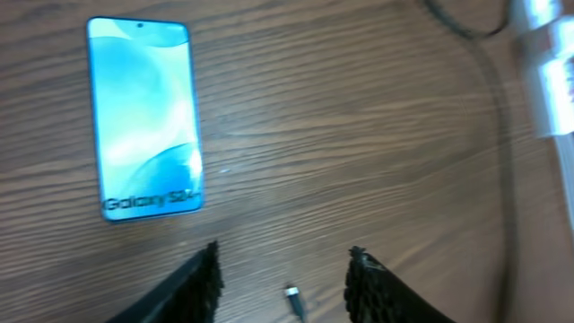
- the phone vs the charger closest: phone
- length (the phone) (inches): 6.1
